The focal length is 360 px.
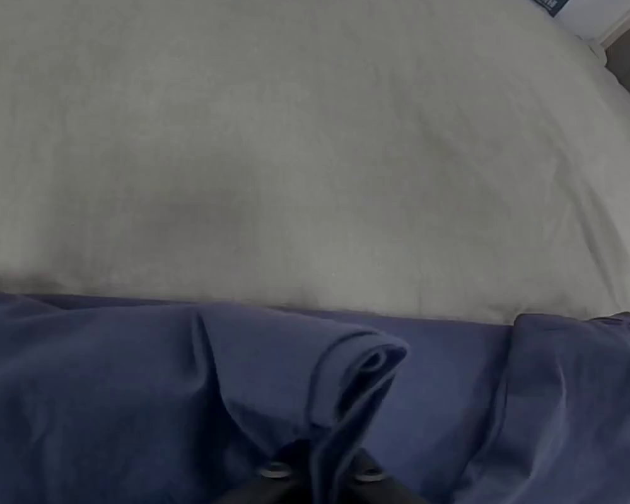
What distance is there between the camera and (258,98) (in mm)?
198

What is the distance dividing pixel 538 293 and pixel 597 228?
16.2 centimetres

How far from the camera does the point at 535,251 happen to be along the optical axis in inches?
9.38

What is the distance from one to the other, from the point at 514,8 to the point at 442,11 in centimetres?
40.1

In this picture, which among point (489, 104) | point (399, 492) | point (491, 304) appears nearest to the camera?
point (399, 492)

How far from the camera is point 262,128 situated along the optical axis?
0.19 m

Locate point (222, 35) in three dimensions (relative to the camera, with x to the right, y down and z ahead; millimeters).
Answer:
(-62, -146, 211)

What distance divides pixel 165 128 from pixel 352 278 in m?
0.12

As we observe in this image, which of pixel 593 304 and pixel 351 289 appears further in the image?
pixel 593 304

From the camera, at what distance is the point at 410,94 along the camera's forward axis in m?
0.25

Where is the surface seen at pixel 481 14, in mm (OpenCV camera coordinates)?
(241, -364, 430)

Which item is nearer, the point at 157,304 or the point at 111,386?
the point at 111,386

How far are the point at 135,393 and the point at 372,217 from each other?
14.2 centimetres

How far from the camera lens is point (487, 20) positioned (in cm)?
42.8

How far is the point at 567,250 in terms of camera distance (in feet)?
0.85

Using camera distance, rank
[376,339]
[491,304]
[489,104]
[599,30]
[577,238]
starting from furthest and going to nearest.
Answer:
[599,30] → [489,104] → [577,238] → [491,304] → [376,339]

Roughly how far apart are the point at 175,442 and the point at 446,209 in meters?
0.20

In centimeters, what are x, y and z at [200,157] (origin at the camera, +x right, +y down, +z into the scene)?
(-5.7, -4.8, 17.0)

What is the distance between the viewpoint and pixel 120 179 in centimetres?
15.1

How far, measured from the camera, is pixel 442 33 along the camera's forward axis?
332 mm

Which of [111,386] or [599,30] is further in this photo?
[599,30]

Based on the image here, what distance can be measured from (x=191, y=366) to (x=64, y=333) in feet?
0.17

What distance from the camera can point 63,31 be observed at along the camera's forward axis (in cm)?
17.2
